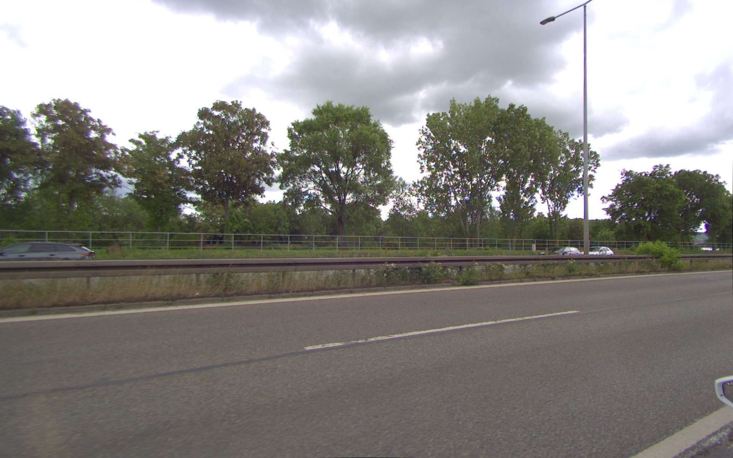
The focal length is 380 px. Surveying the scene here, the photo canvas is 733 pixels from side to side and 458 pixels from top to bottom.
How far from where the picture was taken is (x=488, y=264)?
12536 mm

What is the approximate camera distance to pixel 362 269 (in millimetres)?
10480

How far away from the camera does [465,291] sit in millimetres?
9413

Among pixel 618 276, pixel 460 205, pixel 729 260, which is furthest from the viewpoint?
pixel 460 205

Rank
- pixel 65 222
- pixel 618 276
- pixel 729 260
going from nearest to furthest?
1. pixel 618 276
2. pixel 729 260
3. pixel 65 222

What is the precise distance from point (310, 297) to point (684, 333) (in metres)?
6.58

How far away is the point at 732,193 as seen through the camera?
78.7 meters

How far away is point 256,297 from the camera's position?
7.92m

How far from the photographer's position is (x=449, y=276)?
11.7 m

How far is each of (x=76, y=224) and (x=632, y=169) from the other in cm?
7242

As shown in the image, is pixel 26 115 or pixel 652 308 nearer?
pixel 652 308

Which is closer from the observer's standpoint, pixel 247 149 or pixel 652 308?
pixel 652 308

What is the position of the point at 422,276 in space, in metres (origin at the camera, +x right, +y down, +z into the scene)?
(1.55, 1.24, 10.88)

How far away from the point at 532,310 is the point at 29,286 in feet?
30.9

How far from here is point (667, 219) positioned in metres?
60.5

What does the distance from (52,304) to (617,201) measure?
72.8 m

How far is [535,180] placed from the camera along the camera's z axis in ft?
162

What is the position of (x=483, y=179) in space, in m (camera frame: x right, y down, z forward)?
(13.27, -5.84, 43.46)

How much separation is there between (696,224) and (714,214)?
7.60m

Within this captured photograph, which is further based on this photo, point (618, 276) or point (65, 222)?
point (65, 222)

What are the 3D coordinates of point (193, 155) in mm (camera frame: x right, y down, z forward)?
(-14670, -6146, 31428)

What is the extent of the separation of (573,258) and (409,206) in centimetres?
2881

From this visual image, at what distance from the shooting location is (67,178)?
2513cm
